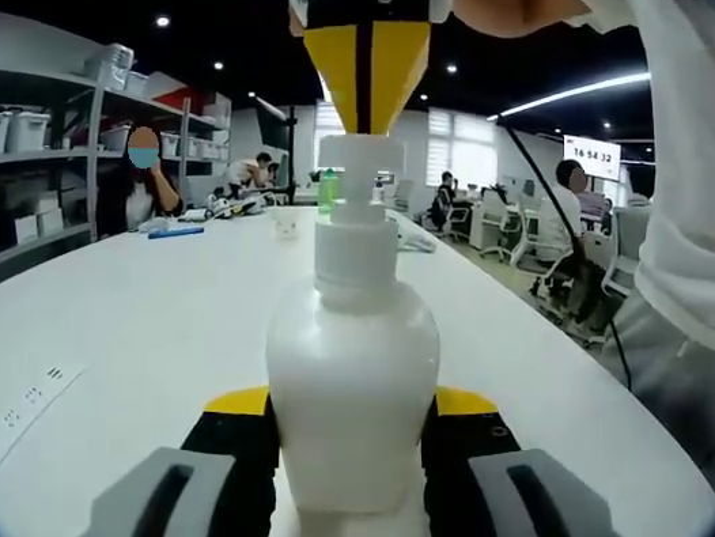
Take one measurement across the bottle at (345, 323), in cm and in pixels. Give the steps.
Actual size ≈ 5.7 cm
Edge pixels: (271, 323), (434, 323)
Size in the image = 434 − 271 = 163 px
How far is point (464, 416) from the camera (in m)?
0.085
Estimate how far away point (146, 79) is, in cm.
174.0
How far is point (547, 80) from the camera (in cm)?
305.7
